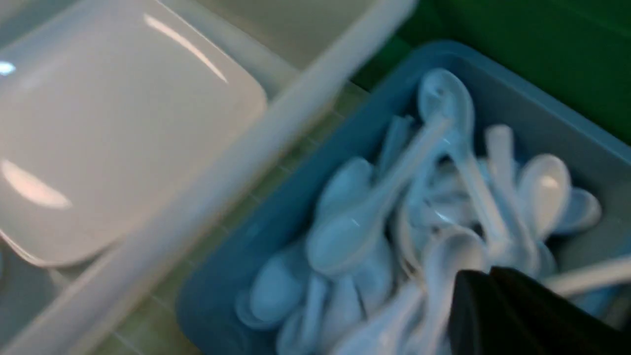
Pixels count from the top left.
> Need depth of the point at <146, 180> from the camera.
The point at <146, 180> sits about 0.37 m away.
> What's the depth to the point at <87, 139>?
Maybe 0.39 m.
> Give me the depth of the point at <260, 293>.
Approximately 0.33 m.
